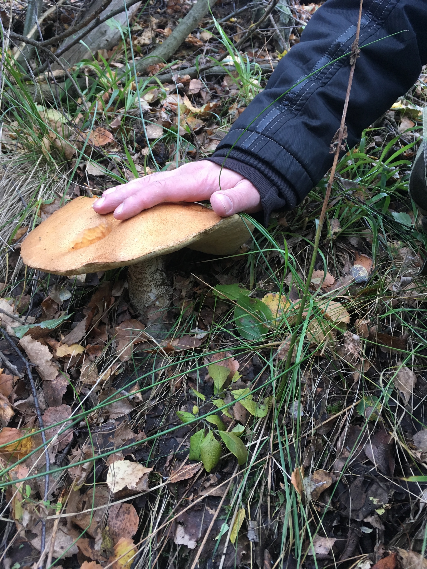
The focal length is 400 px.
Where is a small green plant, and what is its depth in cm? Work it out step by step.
Position in the image: (206, 434)
Edges: (206, 470), (236, 371)
Apparent size = √((236 - 206)² + (470 - 371)²) = 103 px
Actual size ≈ 9.1 cm
Distance from the camera = focal length · actual size / apparent size = 400 · 9.1 / 103 = 35.3 cm
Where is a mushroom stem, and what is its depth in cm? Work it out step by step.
Position in the image: (148, 283)
Edges: (142, 311), (152, 256)
Apparent size = √((152 - 142)² + (311 - 256)²) = 56 px
Actual size ≈ 6.2 cm
Distance from the camera = focal length · actual size / apparent size = 400 · 6.2 / 56 = 44.3 cm
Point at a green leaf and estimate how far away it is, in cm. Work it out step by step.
Position in the image: (41, 325)
Edges: (14, 332), (73, 313)
Apparent size = √((73 - 14)² + (332 - 313)²) = 62 px
Actual size ≈ 6.8 cm
Distance from the camera = focal length · actual size / apparent size = 400 · 6.8 / 62 = 43.9 cm
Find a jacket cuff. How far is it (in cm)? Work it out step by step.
Position in the image: (259, 179)
Edges: (217, 151), (292, 207)
Apparent size = √((292 - 217)² + (207 - 151)²) = 94 px
Actual size ≈ 9.7 cm
Distance from the camera = focal length · actual size / apparent size = 400 · 9.7 / 94 = 41.3 cm
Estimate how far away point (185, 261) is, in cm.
48.3
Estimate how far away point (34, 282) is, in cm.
47.3
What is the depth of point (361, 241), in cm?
47.3
